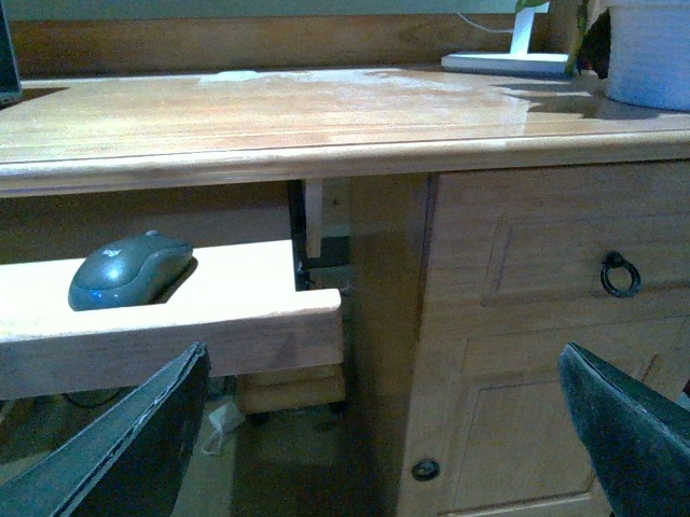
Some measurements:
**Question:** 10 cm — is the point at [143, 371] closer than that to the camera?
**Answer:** no

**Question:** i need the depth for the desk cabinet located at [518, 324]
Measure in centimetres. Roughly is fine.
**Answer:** 48 cm

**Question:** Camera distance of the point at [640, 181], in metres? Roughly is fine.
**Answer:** 0.40 m

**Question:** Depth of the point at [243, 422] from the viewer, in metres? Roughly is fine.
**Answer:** 1.09 m

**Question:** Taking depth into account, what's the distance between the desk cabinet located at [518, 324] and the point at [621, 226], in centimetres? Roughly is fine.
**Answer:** 14 cm

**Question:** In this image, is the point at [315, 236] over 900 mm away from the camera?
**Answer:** no

